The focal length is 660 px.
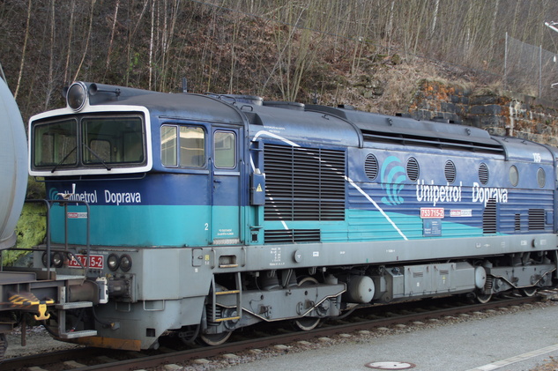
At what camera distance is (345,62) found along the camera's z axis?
22257mm

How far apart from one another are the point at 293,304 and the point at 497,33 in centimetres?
2288

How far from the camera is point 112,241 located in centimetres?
892

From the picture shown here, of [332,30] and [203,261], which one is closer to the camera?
[203,261]

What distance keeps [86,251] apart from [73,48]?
8.79 m

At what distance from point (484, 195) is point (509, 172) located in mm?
1309

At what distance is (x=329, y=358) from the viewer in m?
9.41

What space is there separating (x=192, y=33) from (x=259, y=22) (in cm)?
303

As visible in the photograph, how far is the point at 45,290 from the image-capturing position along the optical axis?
23.6ft

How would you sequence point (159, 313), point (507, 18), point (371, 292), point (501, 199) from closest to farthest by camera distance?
point (159, 313), point (371, 292), point (501, 199), point (507, 18)

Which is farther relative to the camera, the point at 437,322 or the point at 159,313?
the point at 437,322

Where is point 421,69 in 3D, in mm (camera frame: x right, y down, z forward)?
(4642, -3783, 21421)

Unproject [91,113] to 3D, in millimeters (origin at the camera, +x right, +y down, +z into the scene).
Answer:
(-2497, -963, 8937)

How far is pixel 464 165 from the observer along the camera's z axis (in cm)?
1358

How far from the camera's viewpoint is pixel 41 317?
23.1ft

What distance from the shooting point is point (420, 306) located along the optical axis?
14285 millimetres

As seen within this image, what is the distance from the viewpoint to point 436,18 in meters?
26.5

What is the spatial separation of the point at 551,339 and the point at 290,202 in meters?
4.87

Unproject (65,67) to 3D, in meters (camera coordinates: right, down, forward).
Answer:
(-4.87, -2.70, 15.34)

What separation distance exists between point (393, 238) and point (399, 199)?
2.41 feet

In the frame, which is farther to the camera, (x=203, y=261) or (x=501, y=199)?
(x=501, y=199)

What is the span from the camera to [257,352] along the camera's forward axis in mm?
9599

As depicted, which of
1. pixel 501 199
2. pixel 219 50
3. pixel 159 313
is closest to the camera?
pixel 159 313
